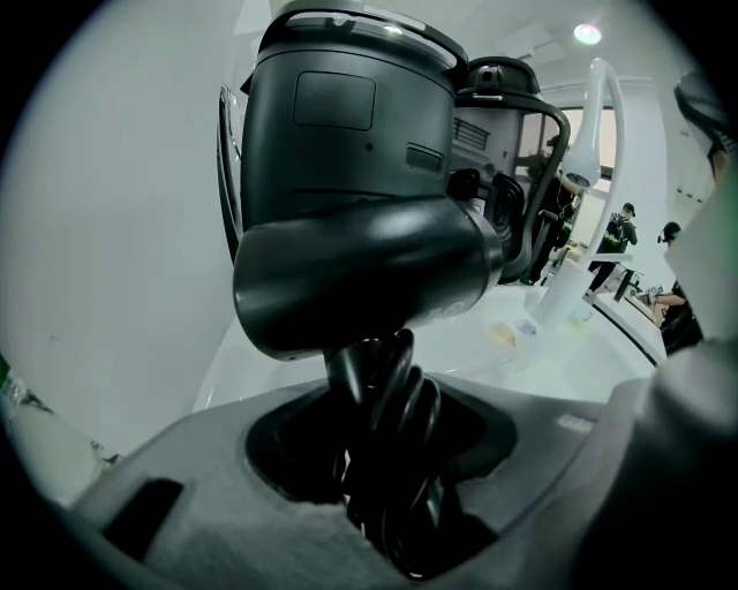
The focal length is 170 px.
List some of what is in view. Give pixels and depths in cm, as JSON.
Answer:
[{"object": "hair dryer", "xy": [346, 173], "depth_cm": 31.7}]

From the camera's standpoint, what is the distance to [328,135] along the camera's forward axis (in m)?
0.27

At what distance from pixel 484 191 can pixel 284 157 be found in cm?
61.8

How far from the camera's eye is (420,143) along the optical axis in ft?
1.06

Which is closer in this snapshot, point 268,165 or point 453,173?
point 268,165

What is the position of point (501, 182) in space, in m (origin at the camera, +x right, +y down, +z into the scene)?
(0.455, -0.394, 0.475)

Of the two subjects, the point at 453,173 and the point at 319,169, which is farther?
the point at 453,173

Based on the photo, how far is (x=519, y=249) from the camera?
1.718 feet

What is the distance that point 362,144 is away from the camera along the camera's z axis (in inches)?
11.50

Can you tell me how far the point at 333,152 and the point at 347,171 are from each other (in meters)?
0.05

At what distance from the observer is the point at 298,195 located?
0.32 meters

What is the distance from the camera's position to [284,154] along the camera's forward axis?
10.60 inches

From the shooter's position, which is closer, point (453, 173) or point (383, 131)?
point (383, 131)

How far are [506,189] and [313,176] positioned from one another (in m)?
0.64

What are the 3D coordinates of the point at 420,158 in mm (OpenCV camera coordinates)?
(112, -319, 344)

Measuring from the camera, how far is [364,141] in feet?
0.95

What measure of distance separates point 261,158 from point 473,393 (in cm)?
46.2

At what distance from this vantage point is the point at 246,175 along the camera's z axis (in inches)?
10.97
